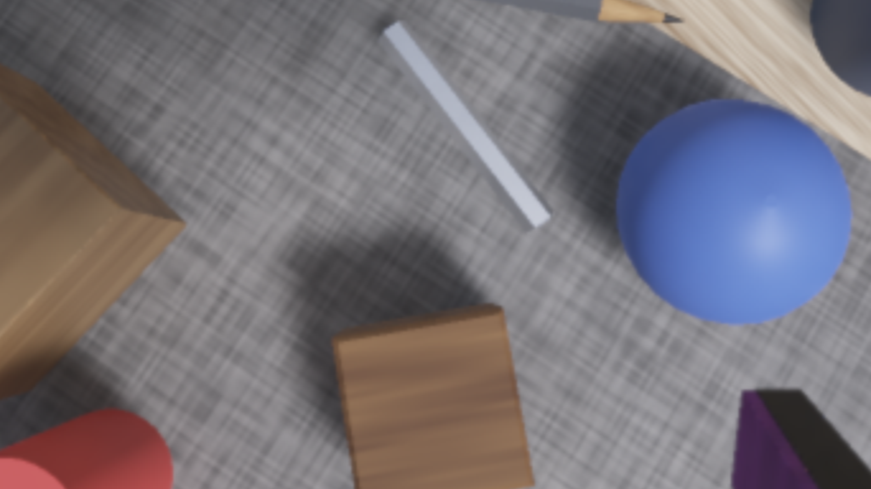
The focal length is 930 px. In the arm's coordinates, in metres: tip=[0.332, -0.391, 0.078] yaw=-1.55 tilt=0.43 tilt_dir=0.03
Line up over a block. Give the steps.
Block: pixel (431, 408)
Going straight down, the gripper lands at: (370, 364)
Gap right in the picture ≈ 0.014 m
Gap up in the picture ≈ -0.010 m
Picture right, in the arm's axes = (cos(yaw), sin(yaw)) = (cos(-1.55), sin(-1.55)) = (0.021, -1.000)
Picture up, in the arm's axes = (-sin(yaw), cos(yaw)) = (1.000, 0.021)
Move = gap right × picture right + gap up × picture up = 0.014 × (0.021, -1.000) + (-0.010) × (1.000, 0.021) = (-0.010, -0.014) m
Target = tip + move = (0.332, -0.391) + (-0.010, -0.014) = (0.322, -0.405) m
Length of the move = √((-0.010)² + (-0.014)²) = 0.017 m
Lined up before the move (within 0.02 m)? 0.017 < 0.02, so yes
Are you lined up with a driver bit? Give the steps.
Driver bit: pixel (464, 126)
Going straight down, the gripper lands at: (370, 364)
Gap right in the picture ≈ 0.022 m
Gap up in the picture ≈ 0.061 m
Picture right, in the arm's axes = (cos(yaw), sin(yaw)) = (cos(-1.55), sin(-1.55)) = (0.021, -1.000)
Picture up, in the arm's axes = (-sin(yaw), cos(yaw)) = (1.000, 0.021)
Move = gap right × picture right + gap up × picture up = 0.022 × (0.021, -1.000) + 0.061 × (1.000, 0.021) = (0.061, -0.021) m
Target = tip + move = (0.332, -0.391) + (0.061, -0.021) = (0.393, -0.412) m
Length of the move = √(0.061² + (-0.021)²) = 0.065 m
Lined up (within 0.02 m)? 0.065 ≥ 0.02, so no
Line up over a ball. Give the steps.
Ball: pixel (734, 212)
Going straight down, the gripper lands at: (370, 364)
Gap right in the picture ≈ 0.081 m
Gap up in the picture ≈ 0.034 m
Picture right, in the arm's axes = (cos(yaw), sin(yaw)) = (cos(-1.55), sin(-1.55)) = (0.021, -1.000)
Picture up, in the arm's axes = (-sin(yaw), cos(yaw)) = (1.000, 0.021)
Move = gap right × picture right + gap up × picture up = 0.081 × (0.021, -1.000) + 0.034 × (1.000, 0.021) = (0.036, -0.080) m
Target = tip + move = (0.332, -0.391) + (0.036, -0.080) = (0.368, -0.471) m
Length of the move = √(0.036² + (-0.080)²) = 0.088 m
Lined up before the move (within 0.02 m)? 0.088 ≥ 0.02, so no
